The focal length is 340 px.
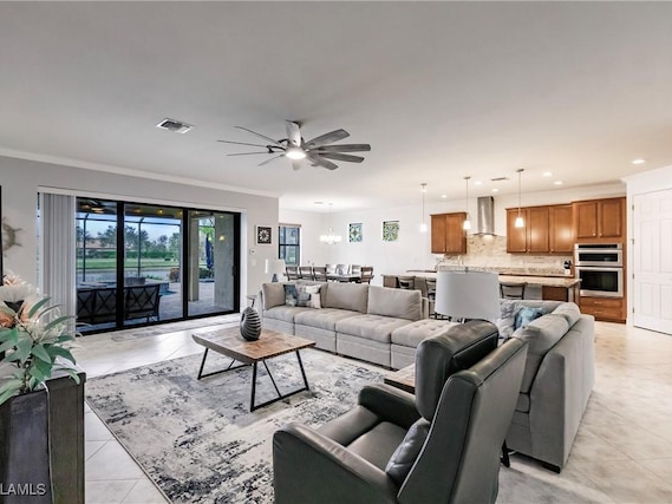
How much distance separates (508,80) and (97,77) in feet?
10.3

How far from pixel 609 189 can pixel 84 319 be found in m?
9.69

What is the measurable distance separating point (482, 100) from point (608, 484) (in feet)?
9.40

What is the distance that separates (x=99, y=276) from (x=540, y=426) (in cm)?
620

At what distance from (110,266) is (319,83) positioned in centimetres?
488

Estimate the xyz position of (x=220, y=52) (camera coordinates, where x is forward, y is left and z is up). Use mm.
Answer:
(2234, 762, 1317)

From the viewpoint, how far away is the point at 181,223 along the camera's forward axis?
6.41 metres

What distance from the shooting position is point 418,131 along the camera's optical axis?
3672 millimetres

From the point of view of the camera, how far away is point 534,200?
7.36 m

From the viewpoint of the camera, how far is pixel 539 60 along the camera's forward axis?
230 centimetres

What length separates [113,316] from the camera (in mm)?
5661

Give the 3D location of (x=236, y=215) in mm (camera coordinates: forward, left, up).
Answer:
(7259, 2124, 785)

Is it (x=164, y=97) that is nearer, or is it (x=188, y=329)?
(x=164, y=97)

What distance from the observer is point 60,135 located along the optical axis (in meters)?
3.87

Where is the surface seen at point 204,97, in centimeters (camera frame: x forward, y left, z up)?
(289, 111, 132)

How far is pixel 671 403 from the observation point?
115 inches

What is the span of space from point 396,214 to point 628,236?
17.4 feet

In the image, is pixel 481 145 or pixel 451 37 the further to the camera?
pixel 481 145

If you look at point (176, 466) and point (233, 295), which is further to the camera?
point (233, 295)

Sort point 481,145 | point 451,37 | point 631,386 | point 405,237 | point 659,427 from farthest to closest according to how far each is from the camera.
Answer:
point 405,237 > point 481,145 > point 631,386 > point 659,427 > point 451,37

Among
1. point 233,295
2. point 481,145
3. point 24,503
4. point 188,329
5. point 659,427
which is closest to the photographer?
point 24,503

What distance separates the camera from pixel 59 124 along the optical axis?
354 centimetres

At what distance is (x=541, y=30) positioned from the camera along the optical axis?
198cm
